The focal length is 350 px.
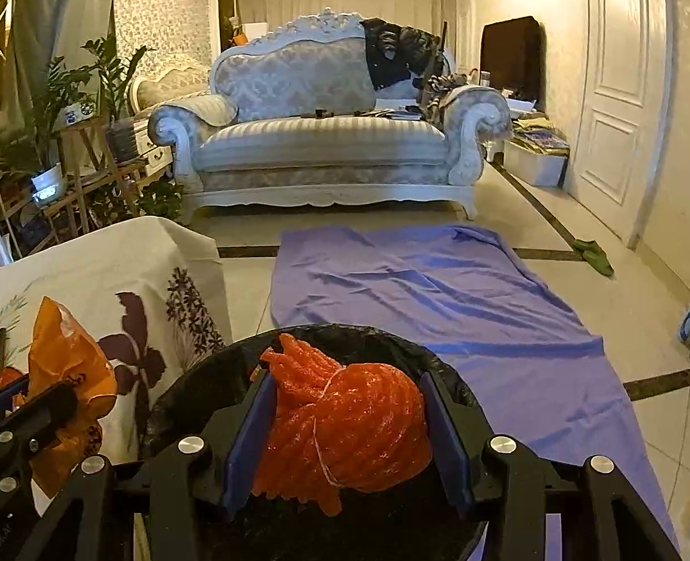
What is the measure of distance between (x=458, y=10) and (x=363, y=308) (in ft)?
18.001

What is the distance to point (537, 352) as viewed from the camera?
0.980 meters

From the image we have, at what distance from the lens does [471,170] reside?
1.625 meters

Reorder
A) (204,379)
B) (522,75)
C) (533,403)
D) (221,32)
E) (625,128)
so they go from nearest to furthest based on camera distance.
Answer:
(204,379)
(533,403)
(625,128)
(522,75)
(221,32)

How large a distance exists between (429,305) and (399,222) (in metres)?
0.618

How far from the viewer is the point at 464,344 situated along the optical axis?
1.027 m

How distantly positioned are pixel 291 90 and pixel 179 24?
104.55 inches

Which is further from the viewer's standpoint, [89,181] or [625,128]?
[625,128]

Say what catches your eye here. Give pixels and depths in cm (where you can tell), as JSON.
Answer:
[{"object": "white sofa", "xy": [325, 126], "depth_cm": 155.0}, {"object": "white door", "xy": [618, 86]}, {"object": "purple sheet", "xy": [438, 295], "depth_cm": 123.0}]

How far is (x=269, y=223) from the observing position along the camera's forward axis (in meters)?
1.754

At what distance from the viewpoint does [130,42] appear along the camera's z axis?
7.404 feet

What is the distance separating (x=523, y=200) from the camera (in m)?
2.040

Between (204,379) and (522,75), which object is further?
(522,75)

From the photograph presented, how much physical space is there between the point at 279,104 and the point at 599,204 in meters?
2.201

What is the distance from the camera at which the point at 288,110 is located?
2.007 metres

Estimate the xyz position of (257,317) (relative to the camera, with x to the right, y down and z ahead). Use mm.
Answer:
(-308, 128, 1199)

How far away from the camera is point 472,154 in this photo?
158.1cm

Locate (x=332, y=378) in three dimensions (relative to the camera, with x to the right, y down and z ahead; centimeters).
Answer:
(-0.4, 3.5, 12.2)
